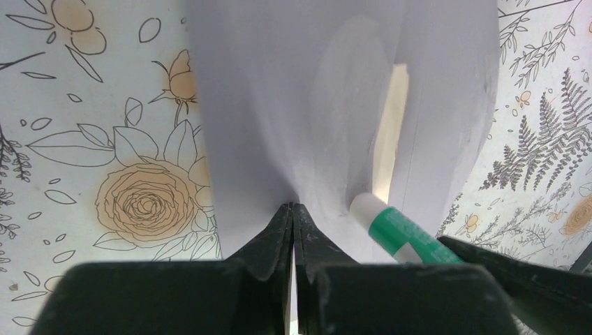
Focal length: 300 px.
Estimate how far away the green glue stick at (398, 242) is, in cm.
13.2
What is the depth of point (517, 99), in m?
0.18
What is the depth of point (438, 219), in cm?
20.3
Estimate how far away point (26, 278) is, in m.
0.12
